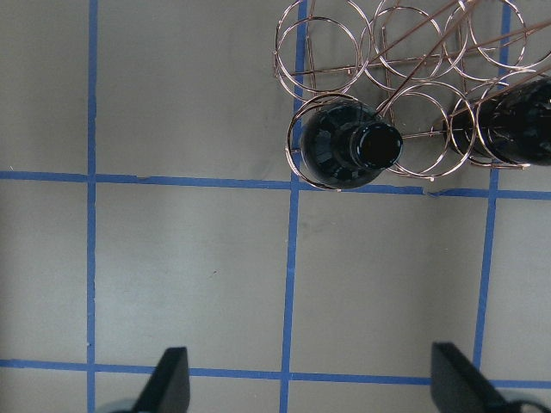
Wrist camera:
depth to point x=330, y=157	30.4 centimetres
point x=244, y=33 depth	46.1 centimetres
point x=263, y=192 depth value	47.8 centimetres
point x=96, y=309 depth value	49.2 centimetres
point x=352, y=67 depth (from camera)	46.2 centimetres
